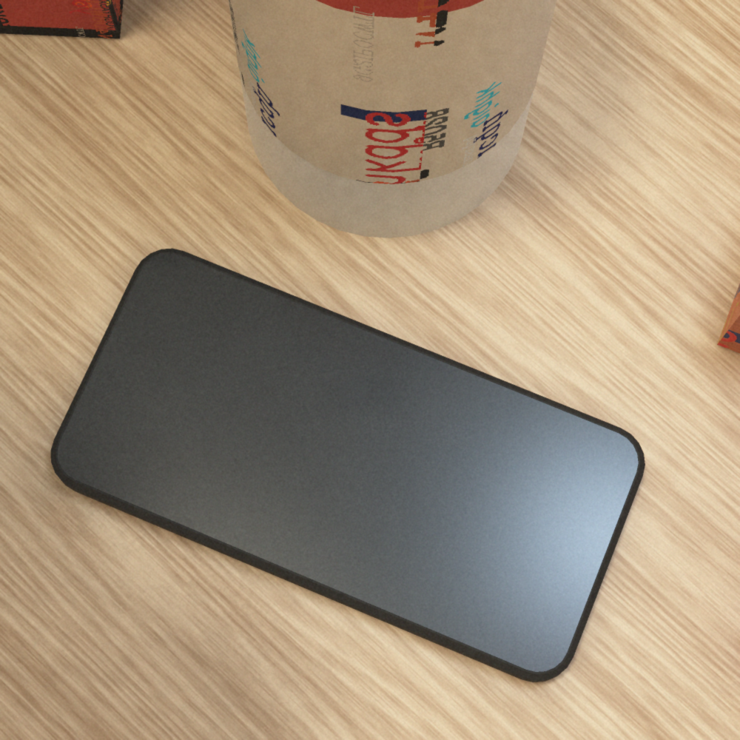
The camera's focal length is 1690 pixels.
- 3D distance between the phone at <351, 463> and the point at <335, 397>: 0.7 in
- Euclidean distance the point at <712, 355> to the point at <196, 317>: 5.3 in
- distance from camera to the point at <169, 507>: 16.6 in
- the point at <401, 314> ↔ the point at <364, 191> distance: 1.6 in
- the point at <120, 732> ↔ the point at <169, 507> distance: 2.2 in
- distance from camera to the phone at <351, 463>: 16.8 in
